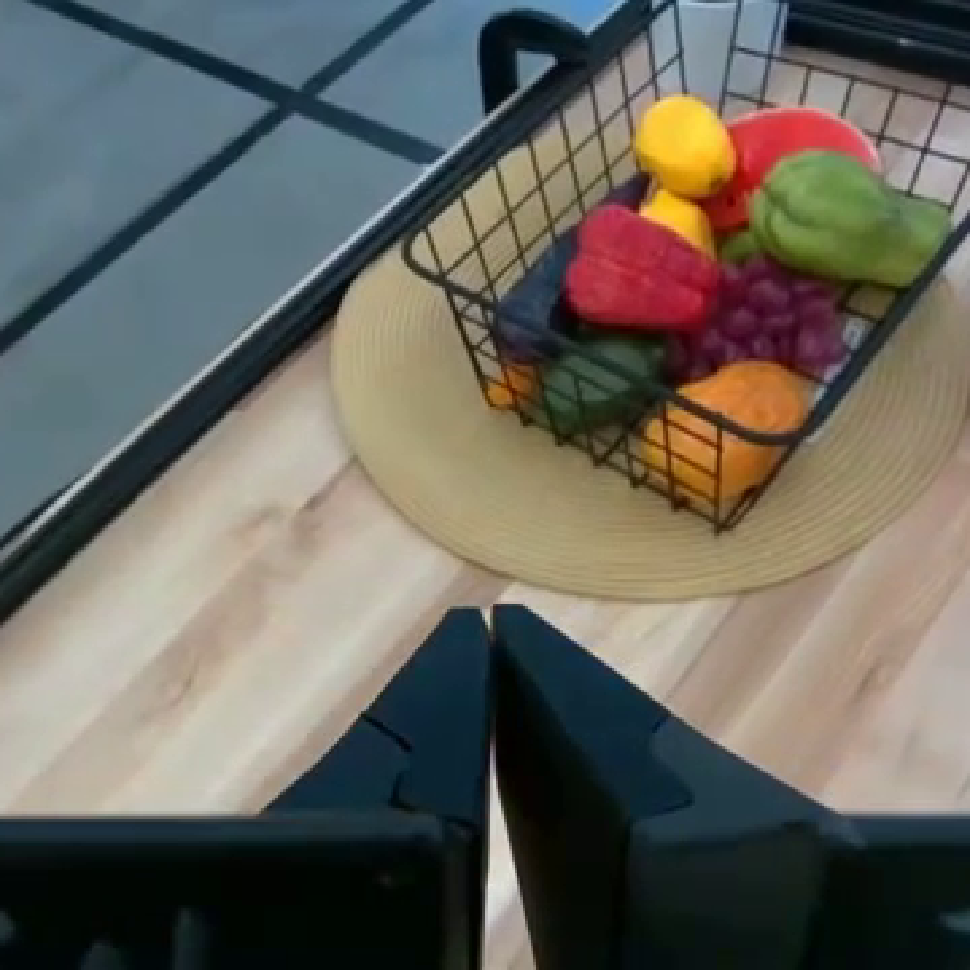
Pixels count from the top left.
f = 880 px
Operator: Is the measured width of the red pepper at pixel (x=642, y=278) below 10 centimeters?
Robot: Yes
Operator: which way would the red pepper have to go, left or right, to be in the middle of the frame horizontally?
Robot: left
